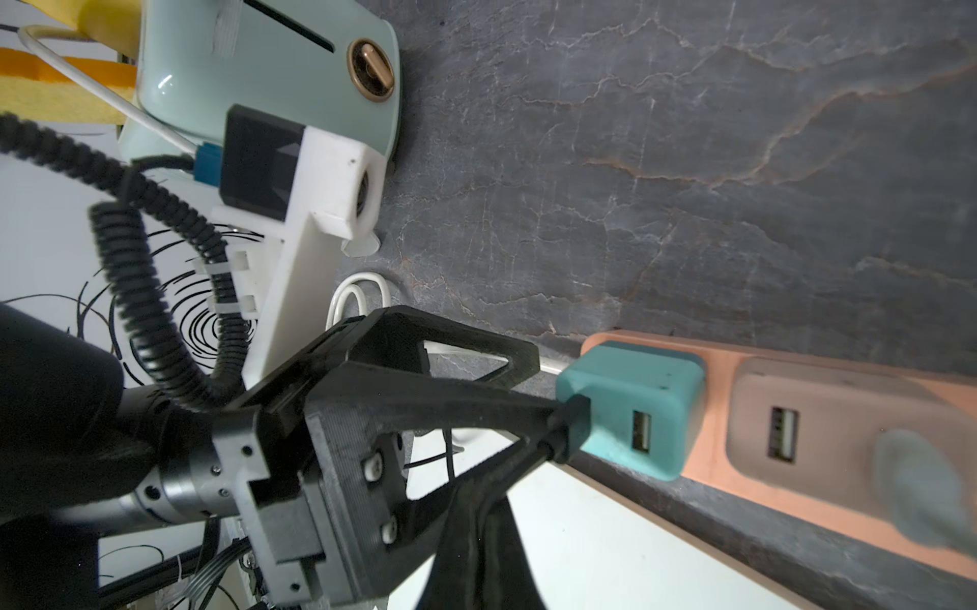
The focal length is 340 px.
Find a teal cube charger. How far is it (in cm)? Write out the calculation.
Location: (629, 407)
Edge pixels: (556, 386), (691, 421)
Span in pixels = sqrt((691 - 556)**2 + (421 - 386)**2) = 139 px
True span ~ 4.3 cm
Distance from the camera = focal length * true span / span in pixels = 340 * 4.3 / 139 = 10.5 cm
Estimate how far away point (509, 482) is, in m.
0.112
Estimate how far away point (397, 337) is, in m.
0.169
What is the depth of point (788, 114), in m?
0.141
